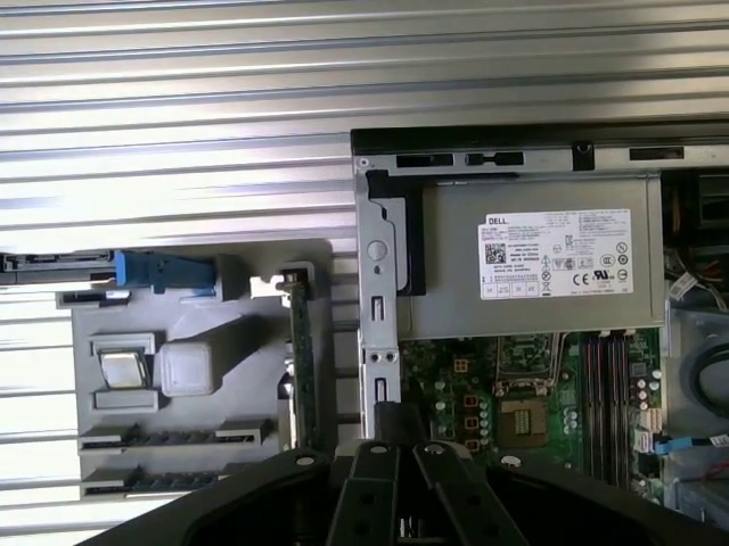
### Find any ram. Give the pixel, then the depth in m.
(302, 353), 0.316 metres

